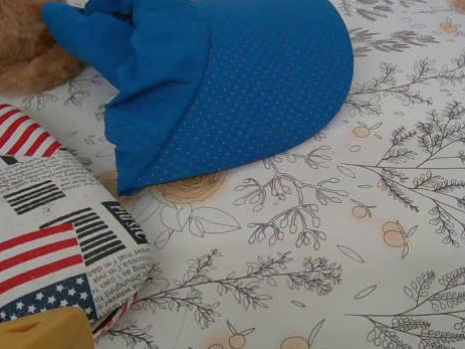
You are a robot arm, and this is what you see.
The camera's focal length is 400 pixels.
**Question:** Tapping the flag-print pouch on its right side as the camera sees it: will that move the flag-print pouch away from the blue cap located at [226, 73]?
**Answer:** Yes.

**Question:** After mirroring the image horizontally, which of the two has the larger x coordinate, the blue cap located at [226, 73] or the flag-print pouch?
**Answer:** The flag-print pouch.

